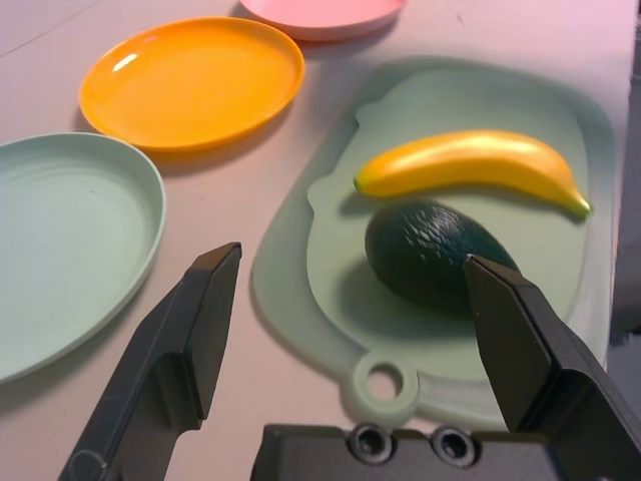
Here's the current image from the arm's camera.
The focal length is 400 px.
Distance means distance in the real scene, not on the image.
Input: How distant is the spot at pixel 51,131 from the spot at pixel 345,243?
Output: 28.3 cm
Input: distance the spot at pixel 588,140 and the spot at pixel 455,358
Output: 22.3 cm
Input: Give the 3D distance separating the spot at pixel 464,380 and the spot at pixel 590,343.
Output: 7.7 cm
Input: Are the camera and the spot at pixel 590,343 more than 39 cm apart?
Output: nope
Input: What's the camera depth reading for the spot at pixel 345,243?
Output: 26.7 cm
Input: Is the spot at pixel 484,301 in excess of 27 cm from the lens?
Output: nope
